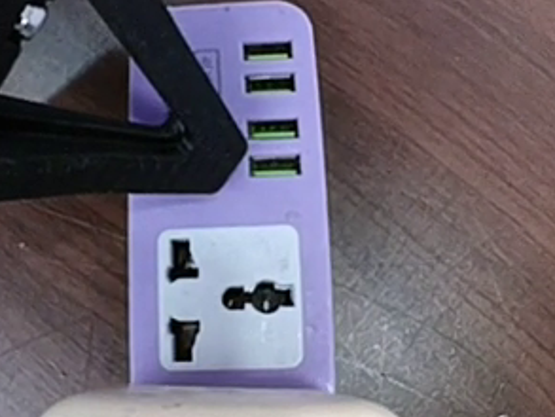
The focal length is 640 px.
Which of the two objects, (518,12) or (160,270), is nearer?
(160,270)

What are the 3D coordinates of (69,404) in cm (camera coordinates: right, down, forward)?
(-2.8, 2.7, 8.3)

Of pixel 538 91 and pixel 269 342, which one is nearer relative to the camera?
pixel 269 342

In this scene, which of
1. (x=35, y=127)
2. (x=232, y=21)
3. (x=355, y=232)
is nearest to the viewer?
(x=35, y=127)

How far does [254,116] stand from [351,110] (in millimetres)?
44

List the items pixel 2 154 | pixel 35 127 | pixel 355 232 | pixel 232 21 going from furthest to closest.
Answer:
pixel 355 232
pixel 232 21
pixel 35 127
pixel 2 154

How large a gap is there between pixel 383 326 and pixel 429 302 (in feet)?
0.050

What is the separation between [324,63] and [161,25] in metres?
0.091

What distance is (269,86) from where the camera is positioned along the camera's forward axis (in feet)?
0.531

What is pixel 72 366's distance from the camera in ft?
0.580

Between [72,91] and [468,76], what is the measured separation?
125 mm

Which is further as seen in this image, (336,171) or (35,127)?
(336,171)

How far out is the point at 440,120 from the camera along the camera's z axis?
0.192 metres

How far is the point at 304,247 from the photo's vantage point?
153mm

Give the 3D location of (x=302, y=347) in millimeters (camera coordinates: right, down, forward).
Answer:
(6, 32, 148)

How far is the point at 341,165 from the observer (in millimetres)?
189

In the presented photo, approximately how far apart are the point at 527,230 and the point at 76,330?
138 mm

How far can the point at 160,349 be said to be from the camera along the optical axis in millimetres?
148

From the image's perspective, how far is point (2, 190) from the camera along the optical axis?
0.363 feet

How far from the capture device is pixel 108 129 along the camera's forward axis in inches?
5.27

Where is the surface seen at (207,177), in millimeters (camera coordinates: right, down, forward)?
(-15, -7, 141)

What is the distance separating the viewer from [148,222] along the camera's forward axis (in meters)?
0.154

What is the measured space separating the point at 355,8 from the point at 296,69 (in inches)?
2.00
